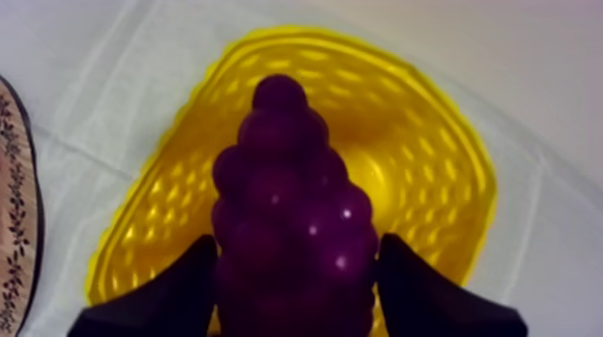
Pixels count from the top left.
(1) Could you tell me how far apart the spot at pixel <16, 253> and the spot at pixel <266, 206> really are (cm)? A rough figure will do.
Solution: 26 cm
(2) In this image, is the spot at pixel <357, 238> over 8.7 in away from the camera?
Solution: nope
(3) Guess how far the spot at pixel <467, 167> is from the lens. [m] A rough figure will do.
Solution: 0.20 m
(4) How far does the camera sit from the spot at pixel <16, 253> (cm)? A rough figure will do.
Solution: 21 cm
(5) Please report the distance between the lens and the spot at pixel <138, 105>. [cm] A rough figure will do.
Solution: 25 cm
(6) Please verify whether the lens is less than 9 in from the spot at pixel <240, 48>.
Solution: yep
